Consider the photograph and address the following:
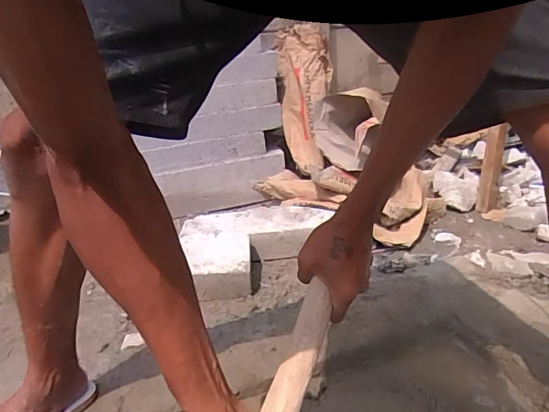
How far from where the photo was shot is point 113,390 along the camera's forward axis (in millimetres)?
804

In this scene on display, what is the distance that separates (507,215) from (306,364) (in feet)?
3.911

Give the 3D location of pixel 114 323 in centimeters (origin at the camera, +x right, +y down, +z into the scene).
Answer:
(-41.4, 30.6, 116.8)

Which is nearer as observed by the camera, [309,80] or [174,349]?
[174,349]

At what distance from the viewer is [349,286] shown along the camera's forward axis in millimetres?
492

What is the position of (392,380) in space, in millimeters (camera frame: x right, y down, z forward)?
(207, 304, 756)

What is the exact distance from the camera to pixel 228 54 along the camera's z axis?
22.49 inches

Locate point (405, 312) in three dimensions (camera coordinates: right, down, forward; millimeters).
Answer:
(286, 233, 947)

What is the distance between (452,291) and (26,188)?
876 mm

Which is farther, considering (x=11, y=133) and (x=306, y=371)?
(x=11, y=133)

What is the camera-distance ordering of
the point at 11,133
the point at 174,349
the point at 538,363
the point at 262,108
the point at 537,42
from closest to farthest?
the point at 174,349 → the point at 537,42 → the point at 11,133 → the point at 538,363 → the point at 262,108

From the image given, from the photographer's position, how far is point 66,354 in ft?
2.369

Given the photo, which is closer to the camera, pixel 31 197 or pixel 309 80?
pixel 31 197

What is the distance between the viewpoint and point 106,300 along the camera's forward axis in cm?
119.8

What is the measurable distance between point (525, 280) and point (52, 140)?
113.3 cm

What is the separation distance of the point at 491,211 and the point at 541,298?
48.7 centimetres

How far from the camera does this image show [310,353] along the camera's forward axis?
472 millimetres

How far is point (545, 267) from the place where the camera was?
1.111 m

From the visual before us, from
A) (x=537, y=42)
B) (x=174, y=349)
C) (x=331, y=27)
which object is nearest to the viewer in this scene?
(x=174, y=349)

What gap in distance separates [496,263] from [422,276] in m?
0.229

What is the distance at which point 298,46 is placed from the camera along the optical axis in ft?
5.572

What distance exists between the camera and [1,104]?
2049 mm

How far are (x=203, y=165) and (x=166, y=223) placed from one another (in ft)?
4.377
